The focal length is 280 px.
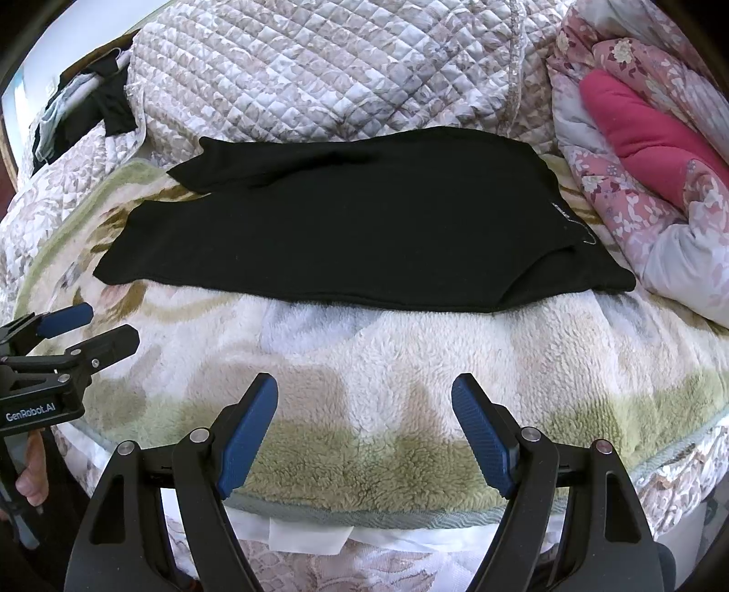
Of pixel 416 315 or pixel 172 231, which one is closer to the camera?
pixel 416 315

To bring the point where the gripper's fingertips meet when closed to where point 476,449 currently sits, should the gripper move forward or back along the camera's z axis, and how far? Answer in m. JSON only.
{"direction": "back", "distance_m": 0.049}

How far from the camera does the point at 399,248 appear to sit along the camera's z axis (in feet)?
0.69

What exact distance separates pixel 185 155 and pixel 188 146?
0.089 feet

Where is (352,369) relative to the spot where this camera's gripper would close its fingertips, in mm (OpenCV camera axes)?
(-7, 1, 32)

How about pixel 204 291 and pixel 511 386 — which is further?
pixel 204 291

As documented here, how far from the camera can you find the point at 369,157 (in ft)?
0.97

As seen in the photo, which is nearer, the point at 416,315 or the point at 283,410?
the point at 283,410

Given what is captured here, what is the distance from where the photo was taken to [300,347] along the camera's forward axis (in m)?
0.17

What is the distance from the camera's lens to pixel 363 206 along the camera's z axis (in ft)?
0.81

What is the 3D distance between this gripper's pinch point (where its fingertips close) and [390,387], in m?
0.03

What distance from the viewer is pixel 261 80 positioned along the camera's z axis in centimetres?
36.3

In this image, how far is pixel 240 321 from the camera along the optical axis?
0.19 m

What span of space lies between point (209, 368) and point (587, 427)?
0.24 meters

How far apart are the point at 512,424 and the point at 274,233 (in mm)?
235

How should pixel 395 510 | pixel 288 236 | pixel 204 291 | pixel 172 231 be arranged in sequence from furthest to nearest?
pixel 172 231, pixel 288 236, pixel 204 291, pixel 395 510

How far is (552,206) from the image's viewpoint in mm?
231

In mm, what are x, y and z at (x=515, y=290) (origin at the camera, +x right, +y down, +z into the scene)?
(103, -10, 170)

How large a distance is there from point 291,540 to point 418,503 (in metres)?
0.07

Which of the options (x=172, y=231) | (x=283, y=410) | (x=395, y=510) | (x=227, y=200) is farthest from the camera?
(x=227, y=200)

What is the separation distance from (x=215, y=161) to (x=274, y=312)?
0.34 meters

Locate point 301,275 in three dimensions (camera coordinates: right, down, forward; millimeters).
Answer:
(-45, -22, 206)

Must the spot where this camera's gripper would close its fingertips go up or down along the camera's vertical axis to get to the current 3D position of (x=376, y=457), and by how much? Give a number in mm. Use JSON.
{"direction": "down", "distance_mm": 42}

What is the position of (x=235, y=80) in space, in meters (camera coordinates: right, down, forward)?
(-0.238, -0.424, 0.358)

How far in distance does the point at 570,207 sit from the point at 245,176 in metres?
0.44

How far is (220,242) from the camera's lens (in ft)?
0.81

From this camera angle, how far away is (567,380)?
0.435 feet
